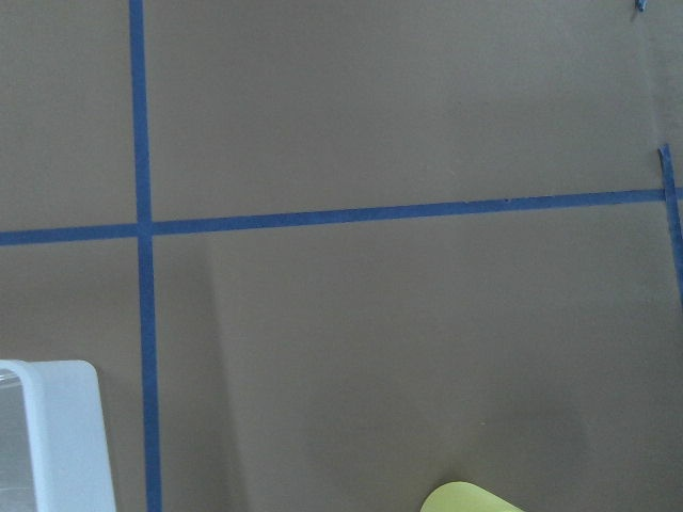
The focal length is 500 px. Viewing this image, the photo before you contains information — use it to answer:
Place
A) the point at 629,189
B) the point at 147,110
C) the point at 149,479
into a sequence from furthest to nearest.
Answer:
the point at 629,189 > the point at 147,110 > the point at 149,479

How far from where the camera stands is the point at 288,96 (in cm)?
37.1

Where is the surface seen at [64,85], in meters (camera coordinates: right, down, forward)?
(-0.199, -0.124, 0.355)

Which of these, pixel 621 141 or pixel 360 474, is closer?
pixel 360 474

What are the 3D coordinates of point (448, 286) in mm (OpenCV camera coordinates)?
(79, 20, 367)

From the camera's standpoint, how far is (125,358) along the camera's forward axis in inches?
13.36

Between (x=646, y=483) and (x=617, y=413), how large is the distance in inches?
2.18

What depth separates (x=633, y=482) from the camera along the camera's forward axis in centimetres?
36.5

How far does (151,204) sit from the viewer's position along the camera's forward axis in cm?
35.2

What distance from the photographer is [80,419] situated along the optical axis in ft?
0.955

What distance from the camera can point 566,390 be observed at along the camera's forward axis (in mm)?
367

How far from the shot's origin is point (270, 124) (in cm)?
36.7

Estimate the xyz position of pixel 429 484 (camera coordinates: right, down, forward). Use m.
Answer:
(0.062, 0.159, 0.350)

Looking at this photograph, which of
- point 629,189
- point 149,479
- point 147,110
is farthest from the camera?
point 629,189

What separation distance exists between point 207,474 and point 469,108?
327 mm

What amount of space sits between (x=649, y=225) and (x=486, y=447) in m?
0.214

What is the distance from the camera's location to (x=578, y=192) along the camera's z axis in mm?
385

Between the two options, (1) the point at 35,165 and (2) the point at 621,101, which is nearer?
(1) the point at 35,165

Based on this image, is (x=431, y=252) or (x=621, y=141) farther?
(x=621, y=141)

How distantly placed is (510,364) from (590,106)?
214mm

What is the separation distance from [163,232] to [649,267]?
36.7cm

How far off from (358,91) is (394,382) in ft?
0.716

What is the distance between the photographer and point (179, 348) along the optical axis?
1.127 feet
